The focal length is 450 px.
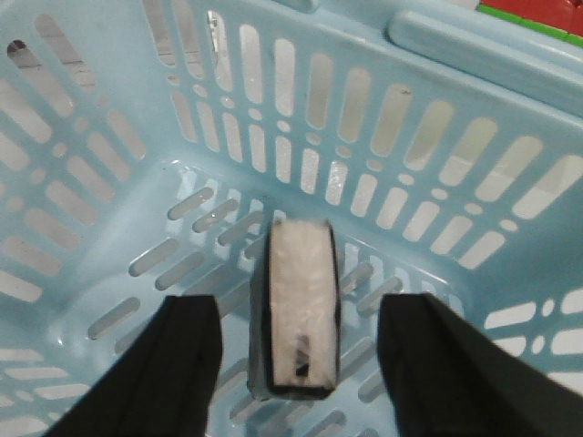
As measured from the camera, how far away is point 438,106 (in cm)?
19.5

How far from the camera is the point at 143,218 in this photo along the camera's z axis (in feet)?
1.09

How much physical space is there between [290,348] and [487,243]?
0.18 metres

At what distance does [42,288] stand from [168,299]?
21.4 cm

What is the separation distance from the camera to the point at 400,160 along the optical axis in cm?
23.4

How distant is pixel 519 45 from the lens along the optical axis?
16.6cm

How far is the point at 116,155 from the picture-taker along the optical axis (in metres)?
0.30

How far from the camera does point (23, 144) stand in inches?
9.09

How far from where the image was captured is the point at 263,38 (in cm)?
20.6

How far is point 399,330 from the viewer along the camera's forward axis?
9.8 centimetres

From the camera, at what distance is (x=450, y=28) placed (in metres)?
0.17

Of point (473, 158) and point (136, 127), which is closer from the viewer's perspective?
point (473, 158)

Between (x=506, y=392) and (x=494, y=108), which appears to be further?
(x=494, y=108)

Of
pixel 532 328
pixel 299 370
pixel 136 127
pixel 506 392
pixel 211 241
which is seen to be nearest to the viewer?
pixel 506 392

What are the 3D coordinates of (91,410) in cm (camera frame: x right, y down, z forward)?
(-3.2, 3.3, 7.4)

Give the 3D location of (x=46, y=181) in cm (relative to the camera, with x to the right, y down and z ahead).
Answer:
(-13.6, -1.5, 25.4)

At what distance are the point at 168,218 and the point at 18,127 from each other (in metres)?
0.13

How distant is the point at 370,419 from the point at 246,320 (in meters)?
0.10

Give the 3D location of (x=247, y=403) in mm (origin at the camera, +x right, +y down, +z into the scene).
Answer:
(-26, 121, 280)

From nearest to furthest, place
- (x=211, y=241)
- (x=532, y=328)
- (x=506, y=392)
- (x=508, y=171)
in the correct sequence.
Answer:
1. (x=506, y=392)
2. (x=508, y=171)
3. (x=532, y=328)
4. (x=211, y=241)

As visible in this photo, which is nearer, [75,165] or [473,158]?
[473,158]

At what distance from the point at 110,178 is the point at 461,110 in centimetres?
22.5

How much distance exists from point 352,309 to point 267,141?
12.8cm
